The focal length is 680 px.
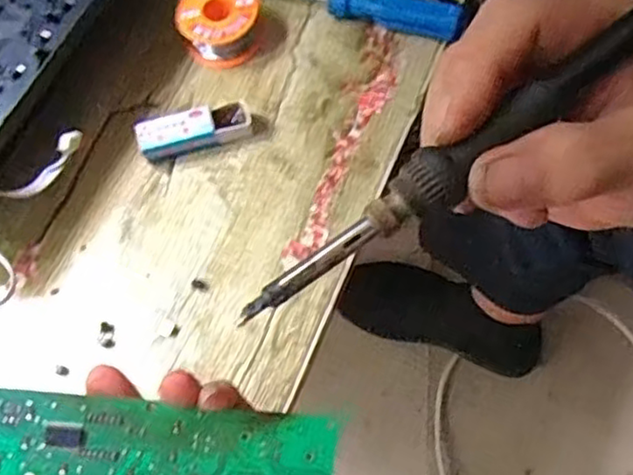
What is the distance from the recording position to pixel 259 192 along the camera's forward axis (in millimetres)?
433

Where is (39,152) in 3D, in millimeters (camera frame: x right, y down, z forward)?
(-176, -54, 432)

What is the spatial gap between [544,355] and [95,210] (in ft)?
1.969

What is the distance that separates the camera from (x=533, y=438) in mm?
817

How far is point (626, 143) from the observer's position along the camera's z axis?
213 mm

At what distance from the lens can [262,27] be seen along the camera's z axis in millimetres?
479

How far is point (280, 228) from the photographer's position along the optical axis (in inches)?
16.63

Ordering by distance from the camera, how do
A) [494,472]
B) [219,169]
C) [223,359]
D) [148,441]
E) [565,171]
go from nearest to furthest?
[565,171]
[148,441]
[223,359]
[219,169]
[494,472]

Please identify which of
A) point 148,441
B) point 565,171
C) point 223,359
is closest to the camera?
point 565,171

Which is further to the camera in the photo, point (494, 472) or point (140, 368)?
point (494, 472)

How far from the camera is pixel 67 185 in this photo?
446 millimetres

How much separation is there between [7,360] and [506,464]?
1.998ft

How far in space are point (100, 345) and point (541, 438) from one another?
1.977ft

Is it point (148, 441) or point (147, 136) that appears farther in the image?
point (147, 136)

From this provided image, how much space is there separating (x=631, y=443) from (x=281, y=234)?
61.4cm

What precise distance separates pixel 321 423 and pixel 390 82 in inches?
9.46

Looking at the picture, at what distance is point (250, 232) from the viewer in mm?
424

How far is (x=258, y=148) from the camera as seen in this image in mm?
443

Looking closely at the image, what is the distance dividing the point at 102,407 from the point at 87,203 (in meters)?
0.179

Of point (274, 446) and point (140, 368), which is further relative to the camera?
point (140, 368)

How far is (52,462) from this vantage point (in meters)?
0.295

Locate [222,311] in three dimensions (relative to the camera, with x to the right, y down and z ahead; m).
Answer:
(-0.056, 0.044, 0.406)

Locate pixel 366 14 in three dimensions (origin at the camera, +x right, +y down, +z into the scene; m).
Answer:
(0.034, -0.151, 0.459)
